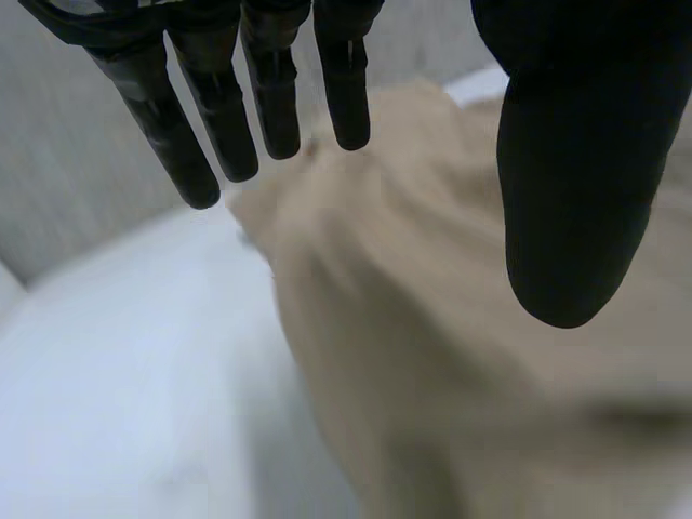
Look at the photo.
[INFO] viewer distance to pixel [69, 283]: 59 centimeters
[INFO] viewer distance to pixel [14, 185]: 63 centimeters
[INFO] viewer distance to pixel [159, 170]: 70 centimeters
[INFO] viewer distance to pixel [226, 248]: 49 centimeters
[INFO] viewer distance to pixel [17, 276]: 67 centimeters
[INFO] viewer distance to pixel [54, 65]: 60 centimeters
